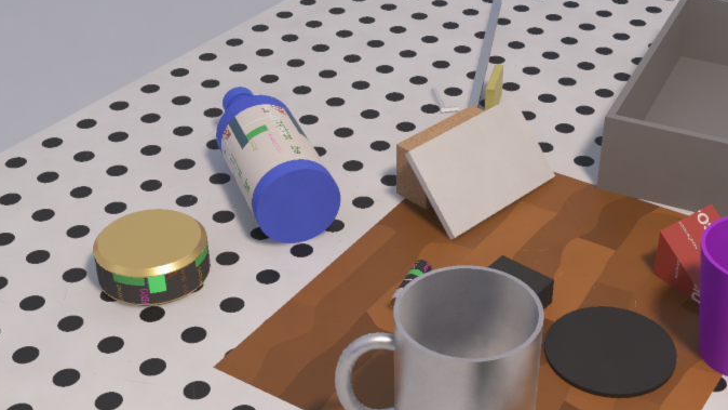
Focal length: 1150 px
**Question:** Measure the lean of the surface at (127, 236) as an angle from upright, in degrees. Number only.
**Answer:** 90

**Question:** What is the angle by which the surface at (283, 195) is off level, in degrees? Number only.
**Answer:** 90

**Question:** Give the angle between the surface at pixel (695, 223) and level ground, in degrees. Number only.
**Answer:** 35

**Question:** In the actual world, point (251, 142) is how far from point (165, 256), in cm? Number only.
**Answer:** 13.1

